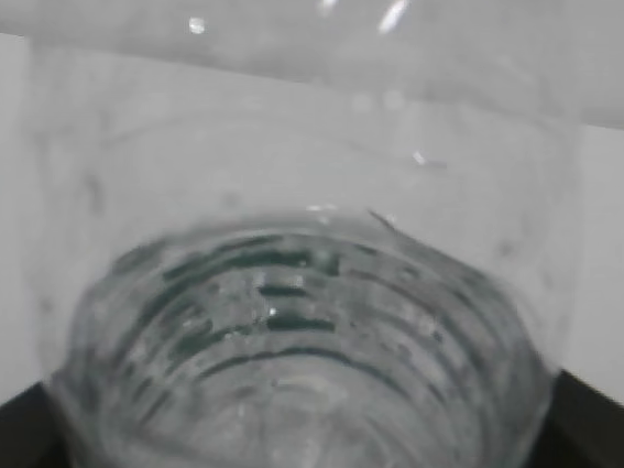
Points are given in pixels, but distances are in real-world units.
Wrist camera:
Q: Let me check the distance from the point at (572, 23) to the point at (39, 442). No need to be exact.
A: It's about 34 cm.
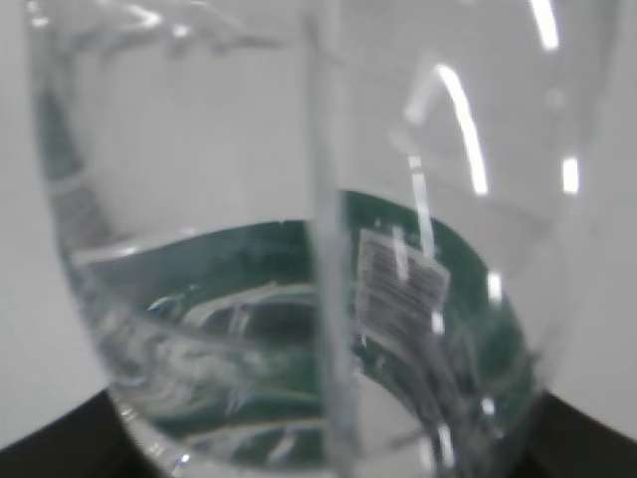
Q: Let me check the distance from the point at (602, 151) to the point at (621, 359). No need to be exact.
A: It's about 15 cm.
